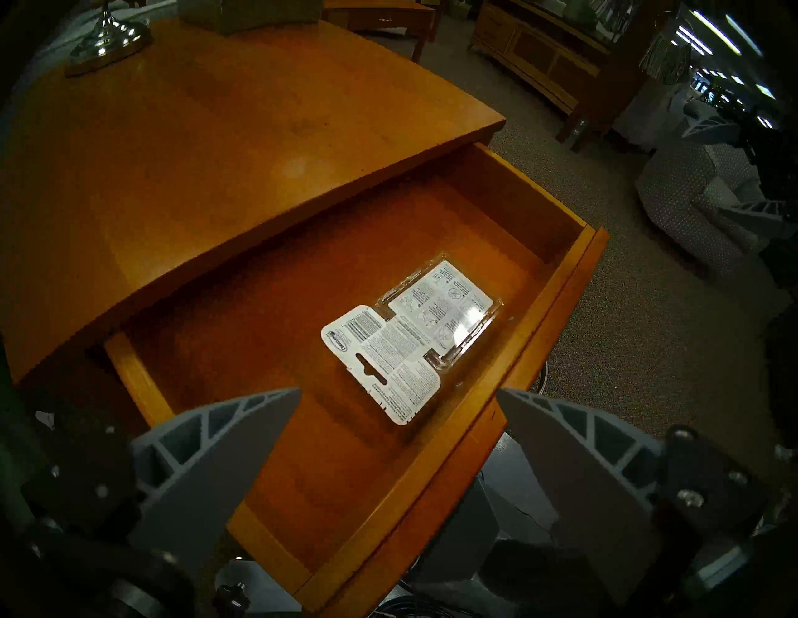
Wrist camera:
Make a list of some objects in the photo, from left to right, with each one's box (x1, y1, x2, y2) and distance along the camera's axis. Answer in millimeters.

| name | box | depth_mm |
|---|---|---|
| wooden drawer | [106, 144, 606, 611] | 221 |
| white blister package | [321, 254, 502, 425] | 253 |
| wooden drawer | [327, 8, 434, 31] | 1250 |
| wooden cabinet | [471, 0, 609, 113] | 1939 |
| wooden drawer | [474, 4, 516, 52] | 2266 |

